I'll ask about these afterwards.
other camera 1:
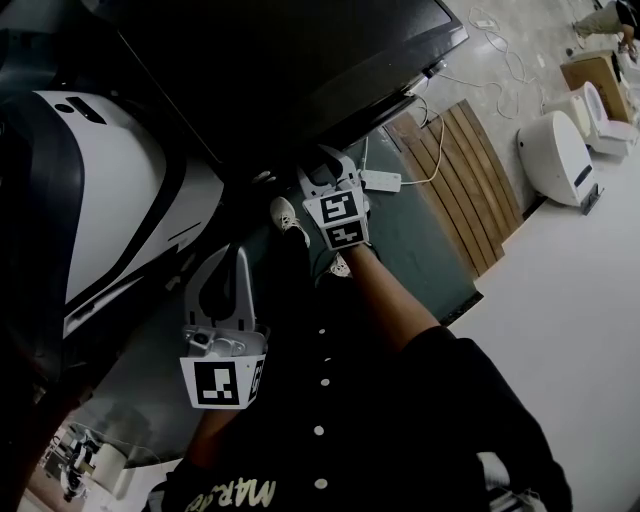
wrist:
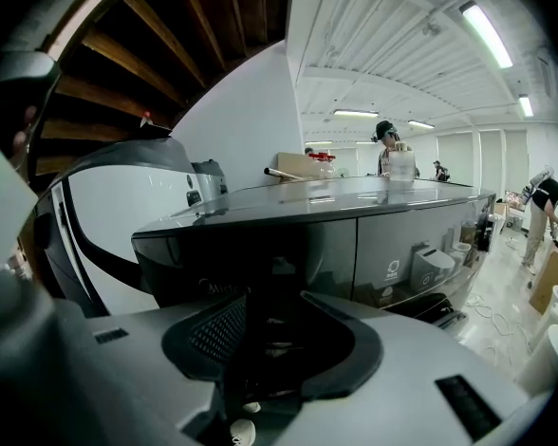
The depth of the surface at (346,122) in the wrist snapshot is 364 centimetres.
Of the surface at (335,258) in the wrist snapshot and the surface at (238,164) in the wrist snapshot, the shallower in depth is the surface at (335,258) in the wrist snapshot.
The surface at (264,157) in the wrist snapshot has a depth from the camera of 141 centimetres.
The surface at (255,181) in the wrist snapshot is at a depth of 148 centimetres.
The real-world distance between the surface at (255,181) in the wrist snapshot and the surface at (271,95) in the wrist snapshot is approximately 95 centimetres.
